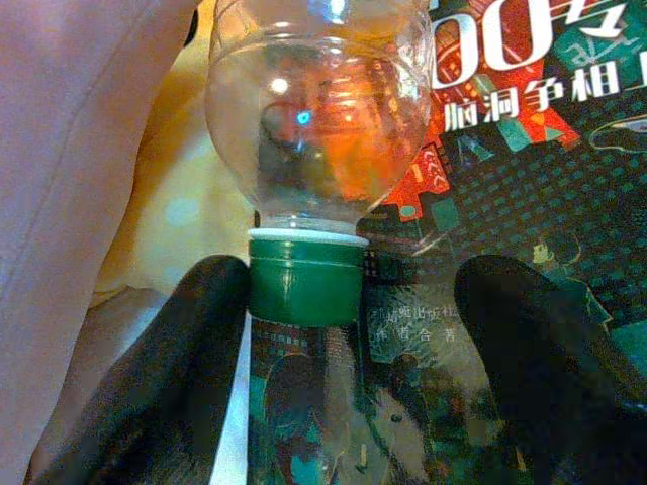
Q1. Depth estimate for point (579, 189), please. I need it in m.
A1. 0.094

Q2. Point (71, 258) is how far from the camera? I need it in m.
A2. 0.111

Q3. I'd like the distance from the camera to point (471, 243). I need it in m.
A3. 0.104

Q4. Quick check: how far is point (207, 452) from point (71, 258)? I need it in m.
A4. 0.069

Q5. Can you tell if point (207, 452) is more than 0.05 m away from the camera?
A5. yep

